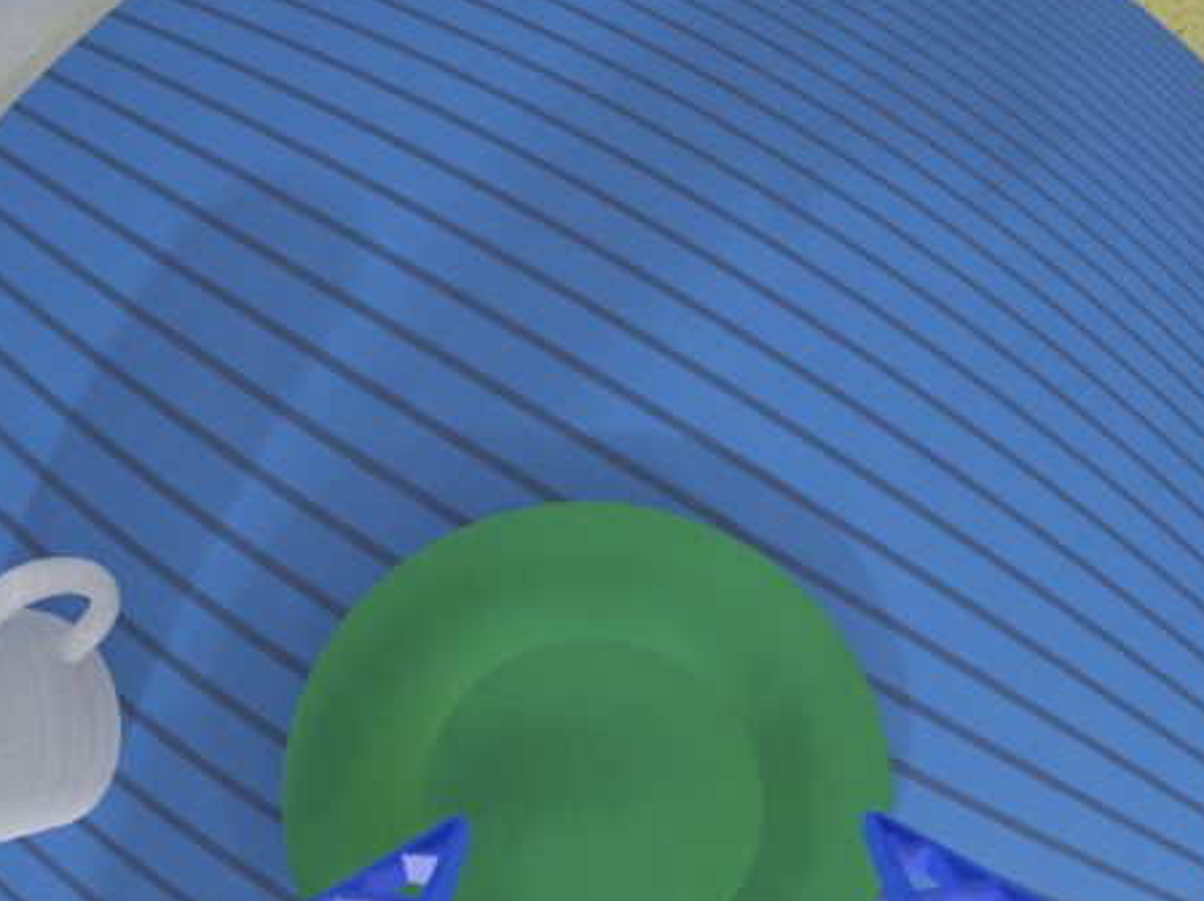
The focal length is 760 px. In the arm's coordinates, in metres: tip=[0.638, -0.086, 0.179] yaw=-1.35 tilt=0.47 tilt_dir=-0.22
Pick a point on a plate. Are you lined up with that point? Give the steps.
Plate: at (599, 762)
Spot straight below the gripper: (586, 766)
Gap right in the picture ≈ 0.004 m
Gap up in the picture ≈ 0.001 m
Picture right, in the arm's axes = (cos(yaw), sin(yaw)) = (cos(-1.35), sin(-1.35)) = (0.219, -0.976)
Picture up, in the arm's axes = (-sin(yaw), cos(yaw)) = (0.976, 0.219)
Move = gap right × picture right + gap up × picture up = 0.004 × (0.219, -0.976) + 0.001 × (0.976, 0.219) = (0.002, -0.004) m
Goal = tip + move = (0.638, -0.086) + (0.002, -0.004) = (0.640, -0.090) m
Distance to move = √(0.002² + (-0.004)²) = 0.004 m
Lined up (within 0.02 m)? 0.004 < 0.02, so yes
